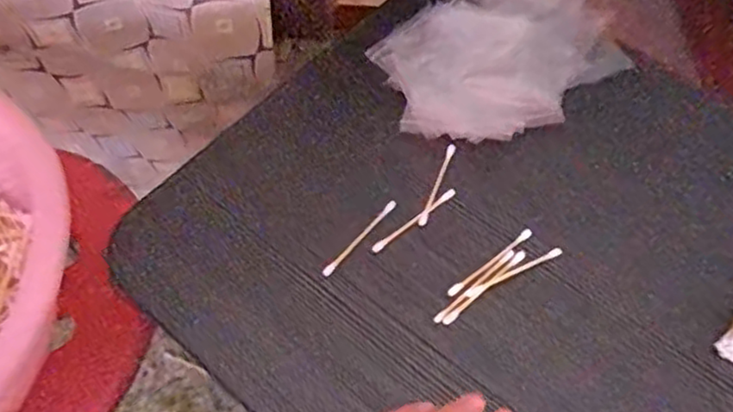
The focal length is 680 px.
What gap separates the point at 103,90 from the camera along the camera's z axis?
2.396 feet

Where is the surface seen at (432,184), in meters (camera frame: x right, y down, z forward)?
(0.045, -0.014, 0.463)

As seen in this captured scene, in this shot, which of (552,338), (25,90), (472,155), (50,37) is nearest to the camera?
(552,338)

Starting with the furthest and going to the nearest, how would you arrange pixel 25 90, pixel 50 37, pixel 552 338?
pixel 25 90 → pixel 50 37 → pixel 552 338

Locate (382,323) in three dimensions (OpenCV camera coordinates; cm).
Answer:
(1.0, 7.4, 42.9)

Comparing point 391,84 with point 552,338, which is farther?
point 391,84

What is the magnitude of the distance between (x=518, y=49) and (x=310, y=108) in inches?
6.41

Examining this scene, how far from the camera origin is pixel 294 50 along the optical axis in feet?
2.185

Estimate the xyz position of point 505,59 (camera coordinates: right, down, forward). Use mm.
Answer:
(104, -110, 505)

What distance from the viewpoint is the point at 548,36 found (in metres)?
0.516

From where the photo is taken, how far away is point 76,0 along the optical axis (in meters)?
0.588

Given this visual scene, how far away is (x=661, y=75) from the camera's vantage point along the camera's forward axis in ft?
1.710

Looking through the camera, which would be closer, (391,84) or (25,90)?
(391,84)

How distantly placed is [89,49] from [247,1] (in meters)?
0.169

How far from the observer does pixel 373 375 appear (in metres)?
0.422

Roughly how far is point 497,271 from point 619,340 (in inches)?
3.33

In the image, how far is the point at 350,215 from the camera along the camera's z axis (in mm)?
450

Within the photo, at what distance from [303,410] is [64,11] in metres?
0.414

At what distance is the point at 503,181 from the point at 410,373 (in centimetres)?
14.5

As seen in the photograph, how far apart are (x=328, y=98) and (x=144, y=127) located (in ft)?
1.241

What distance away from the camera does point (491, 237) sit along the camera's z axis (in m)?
0.445

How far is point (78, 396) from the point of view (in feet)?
1.485

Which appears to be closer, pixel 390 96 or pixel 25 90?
pixel 390 96
